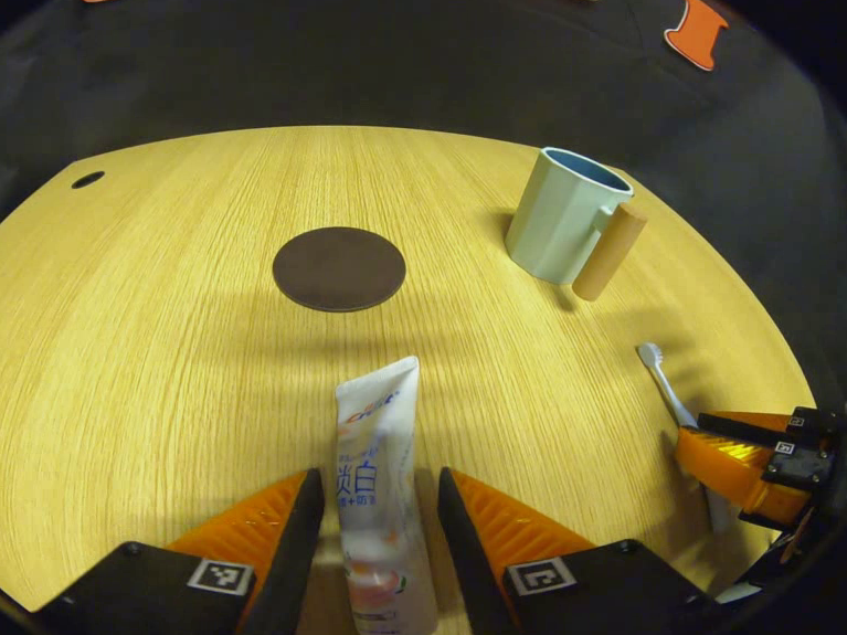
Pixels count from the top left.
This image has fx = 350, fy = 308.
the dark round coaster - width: 9 cm
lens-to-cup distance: 20 cm
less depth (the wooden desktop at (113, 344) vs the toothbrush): The wooden desktop
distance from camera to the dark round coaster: 22 cm
